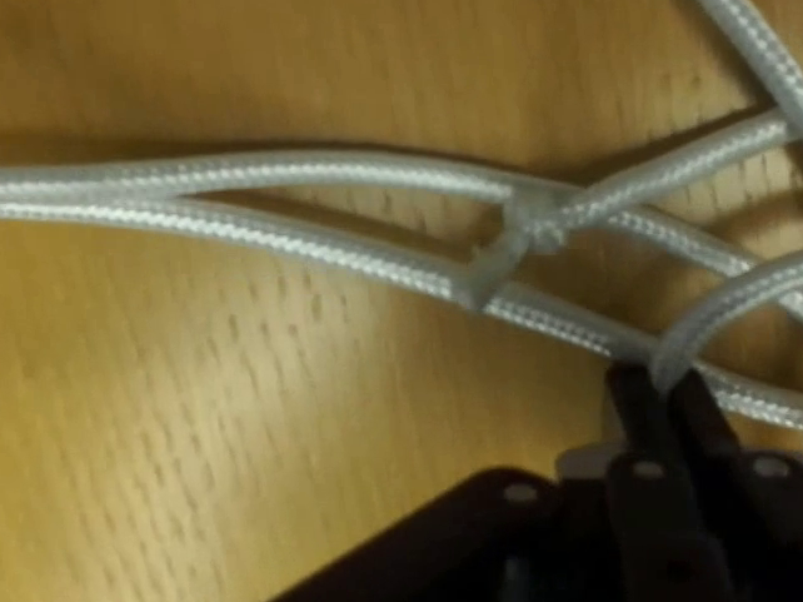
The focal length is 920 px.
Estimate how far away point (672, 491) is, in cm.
12.2
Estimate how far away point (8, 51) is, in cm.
15.9
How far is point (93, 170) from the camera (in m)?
0.158
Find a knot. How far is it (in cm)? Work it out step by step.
Pixel: (533, 232)
Opposite edges: (464, 276), (559, 204)
Span in the image = √((559 - 464)² + (276 - 204)²) = 119 px
Actual span ≈ 2.1 cm
Distance from the camera = focal length × actual span / span in the image = 920 × 2.1 / 119 = 16.2 cm
